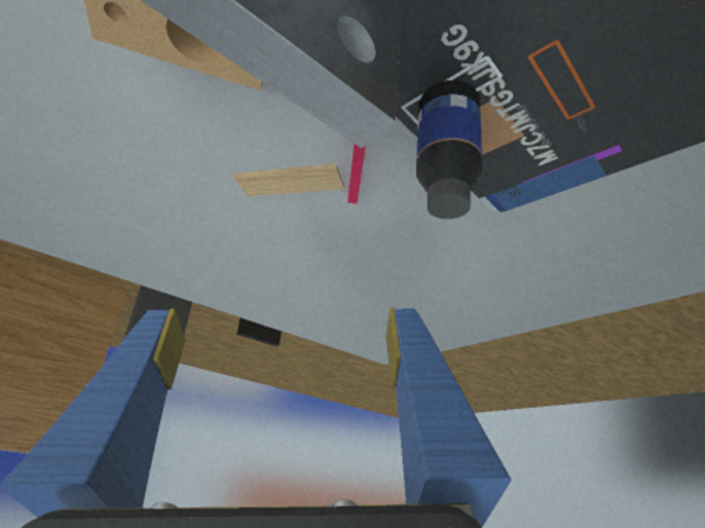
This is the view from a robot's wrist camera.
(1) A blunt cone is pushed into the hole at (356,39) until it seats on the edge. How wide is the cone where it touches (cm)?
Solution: 2.4 cm
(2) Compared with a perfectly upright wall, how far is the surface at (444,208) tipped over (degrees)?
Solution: 90 degrees
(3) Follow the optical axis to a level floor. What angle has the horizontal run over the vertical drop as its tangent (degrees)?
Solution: 62 degrees
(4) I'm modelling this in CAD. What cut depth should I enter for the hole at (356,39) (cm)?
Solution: 0.4 cm
